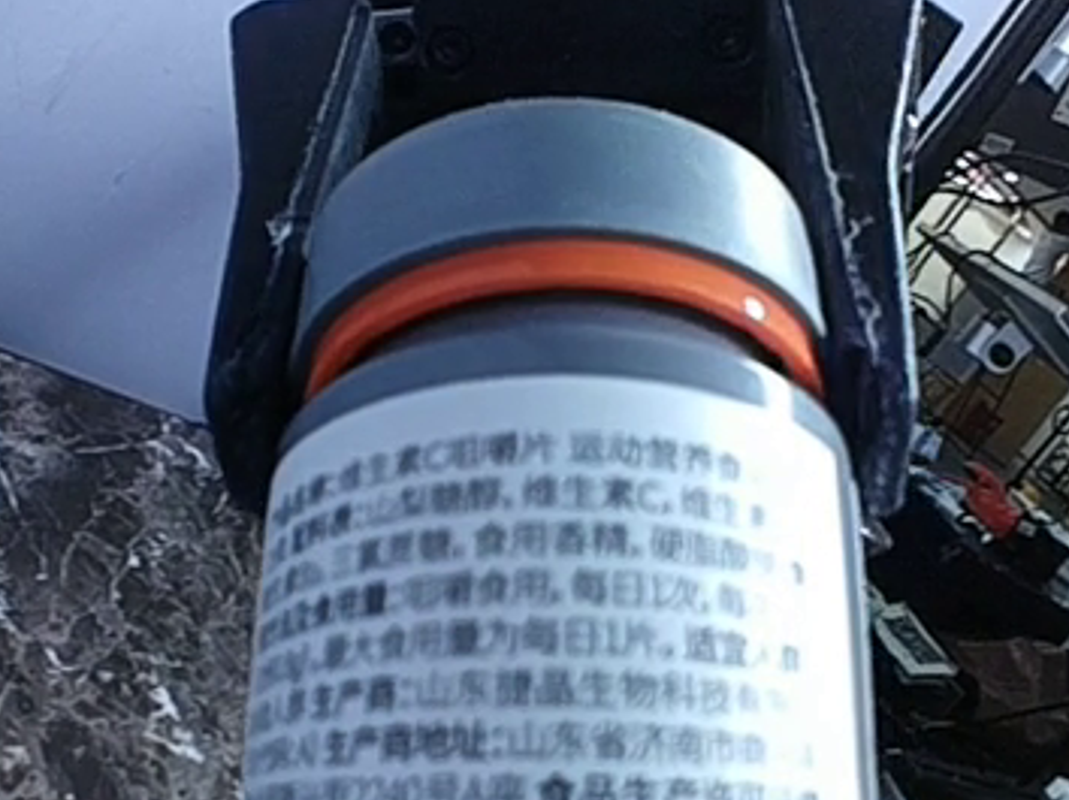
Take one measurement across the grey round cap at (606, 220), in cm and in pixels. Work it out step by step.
Actual span ≈ 4.4 cm
Edge pixels: (308, 238), (800, 209)
Apparent span = √((800 − 308)² + (238 − 209)²) = 493 px
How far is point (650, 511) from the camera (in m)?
0.066
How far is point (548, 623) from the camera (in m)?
0.064
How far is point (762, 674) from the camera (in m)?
0.066
